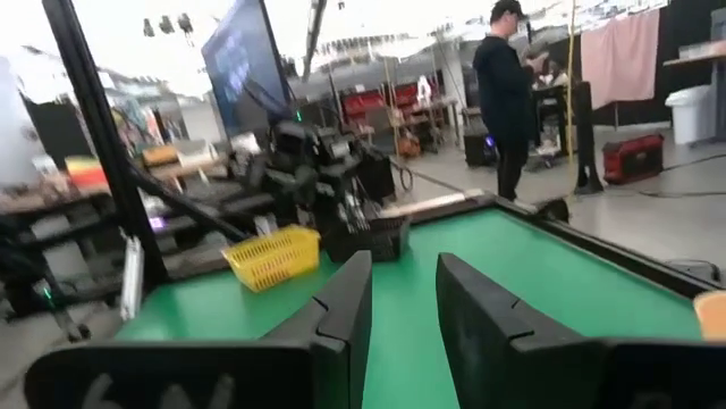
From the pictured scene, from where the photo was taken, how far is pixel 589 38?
4173 mm

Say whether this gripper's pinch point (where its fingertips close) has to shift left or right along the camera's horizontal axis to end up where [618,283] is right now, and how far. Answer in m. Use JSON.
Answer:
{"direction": "right", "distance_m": 0.329}

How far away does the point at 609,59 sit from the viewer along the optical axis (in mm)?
4123

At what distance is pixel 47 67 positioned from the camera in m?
3.153

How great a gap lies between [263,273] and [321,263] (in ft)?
0.411

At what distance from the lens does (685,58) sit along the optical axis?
4.089 metres

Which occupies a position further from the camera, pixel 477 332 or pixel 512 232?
pixel 512 232

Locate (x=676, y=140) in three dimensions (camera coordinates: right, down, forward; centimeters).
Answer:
(367.7, -77.4, 431.6)

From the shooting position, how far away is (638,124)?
4487 millimetres

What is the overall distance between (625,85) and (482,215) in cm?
442.1

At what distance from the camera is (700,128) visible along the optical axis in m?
4.122

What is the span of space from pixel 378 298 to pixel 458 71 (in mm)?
5162

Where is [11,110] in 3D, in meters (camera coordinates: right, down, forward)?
(-2.762, -0.736, 2.835)

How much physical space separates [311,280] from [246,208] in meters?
0.541

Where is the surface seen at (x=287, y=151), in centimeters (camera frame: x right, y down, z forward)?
(-12.6, -8.6, 58.5)

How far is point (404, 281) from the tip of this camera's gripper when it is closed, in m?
0.527

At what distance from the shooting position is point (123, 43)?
3763 mm

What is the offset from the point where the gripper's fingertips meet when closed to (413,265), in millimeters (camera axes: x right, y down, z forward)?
(75, 91, 566)

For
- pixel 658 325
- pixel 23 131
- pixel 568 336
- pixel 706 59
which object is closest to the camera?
pixel 568 336

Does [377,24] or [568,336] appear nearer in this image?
[568,336]

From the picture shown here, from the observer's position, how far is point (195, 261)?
89.5cm

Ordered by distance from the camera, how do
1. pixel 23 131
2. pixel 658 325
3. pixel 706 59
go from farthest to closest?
pixel 706 59
pixel 23 131
pixel 658 325

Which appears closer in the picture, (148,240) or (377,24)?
(148,240)

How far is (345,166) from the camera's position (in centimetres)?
74.1

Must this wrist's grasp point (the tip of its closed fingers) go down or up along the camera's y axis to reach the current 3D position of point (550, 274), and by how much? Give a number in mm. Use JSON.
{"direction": "down", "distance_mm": 85}

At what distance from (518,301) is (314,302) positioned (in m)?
0.042

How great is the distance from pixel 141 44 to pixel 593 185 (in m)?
4.802
